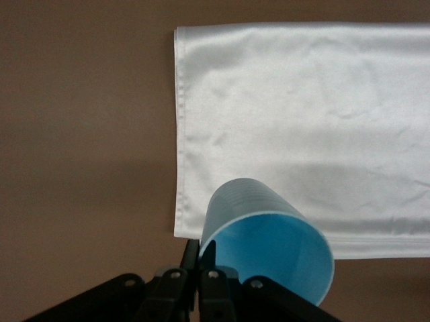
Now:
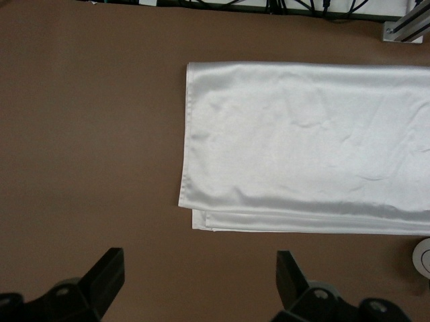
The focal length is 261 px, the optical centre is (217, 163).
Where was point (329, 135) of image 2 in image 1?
[379, 128]
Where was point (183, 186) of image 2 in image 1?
[178, 209]
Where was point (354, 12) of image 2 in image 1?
out of view
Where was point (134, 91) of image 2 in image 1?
[98, 74]
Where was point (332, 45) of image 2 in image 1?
out of view
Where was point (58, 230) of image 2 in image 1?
[9, 274]
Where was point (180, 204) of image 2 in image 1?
[176, 234]
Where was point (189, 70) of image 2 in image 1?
[177, 39]
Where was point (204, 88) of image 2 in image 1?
[201, 65]
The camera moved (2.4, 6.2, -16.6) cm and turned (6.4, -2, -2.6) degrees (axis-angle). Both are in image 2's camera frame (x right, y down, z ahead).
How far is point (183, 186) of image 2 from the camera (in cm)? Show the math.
In image 1: (178, 209)
Lens distortion: small
Without the rotation = (178, 209) rotated by (-6.4, 2, 2.6) degrees = (184, 238)
Parallax in y = 238 - 186 = 52 px
Pixels from centre = 238 - 163 = 75 px
Depth = (focal length · move down - pixels from centre · move ahead) / parallax = (261 · 6.2 - 75 · (-16.6)) / 52 = (1618.2 - (-1245)) / 52 = 2863.2 / 52 = 55.1 cm
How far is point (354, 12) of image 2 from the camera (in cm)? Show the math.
In image 1: out of view, so can't triangulate
Estimated depth ≈ 54.6 cm
